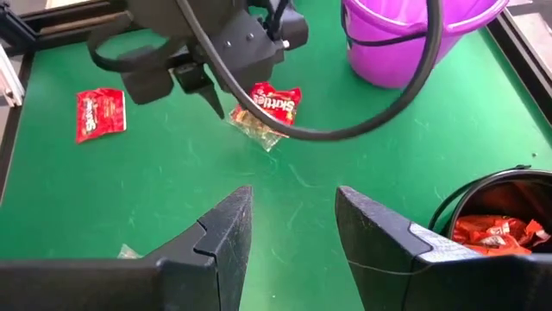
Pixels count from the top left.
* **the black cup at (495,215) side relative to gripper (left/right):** Right
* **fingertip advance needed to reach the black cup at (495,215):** 0.133 m
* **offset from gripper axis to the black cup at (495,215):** Right: 0.202 m and down: 0.093 m
